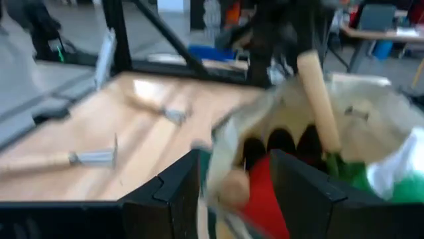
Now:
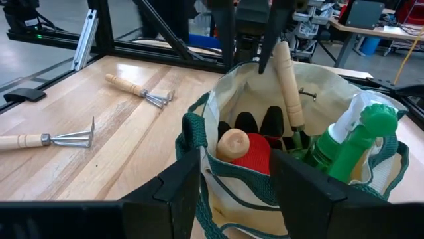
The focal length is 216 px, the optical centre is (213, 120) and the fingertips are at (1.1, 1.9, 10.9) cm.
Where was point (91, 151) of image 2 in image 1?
[114, 169]
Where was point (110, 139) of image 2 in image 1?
[132, 156]
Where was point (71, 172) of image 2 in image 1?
[97, 191]
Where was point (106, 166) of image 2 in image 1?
[130, 185]
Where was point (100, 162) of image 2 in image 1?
[124, 180]
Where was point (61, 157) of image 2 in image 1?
[87, 175]
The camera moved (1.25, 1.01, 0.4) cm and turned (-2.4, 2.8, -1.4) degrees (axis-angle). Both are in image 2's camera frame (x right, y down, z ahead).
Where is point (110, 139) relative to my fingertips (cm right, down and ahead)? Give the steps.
Same point in image 1: (132, 156)
Lens distortion: small
Corrected for the turn = (132, 156) rotated by (2.4, -2.8, 1.4) degrees = (119, 145)
Shift in x = 119 - 110 = 9 px, too small to triangulate
Depth by eye ≈ 30.6 cm
Right of the camera ≈ -14.8 cm
Down from the camera ≈ 2.6 cm
From the fingertips = (right, down, depth) - fingertips = (-14.8, 2.6, 30.6) - (1.1, 1.9, 10.9) = (-15.9, 0.7, 19.7) cm
Between the fingers? no
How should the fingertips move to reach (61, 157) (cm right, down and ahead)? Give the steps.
Same point in image 1: (87, 175)
Lens distortion: small, but the shift is too small to rely on once the turn is undone
Depth by eye ≈ 27.1 cm
Right of the camera ≈ -19.4 cm
Down from the camera ≈ 4.6 cm
From the fingertips = (right, down, depth) - fingertips = (-19.4, 4.6, 27.1) - (1.1, 1.9, 10.9) = (-20.5, 2.7, 16.2) cm
Between the fingers? no
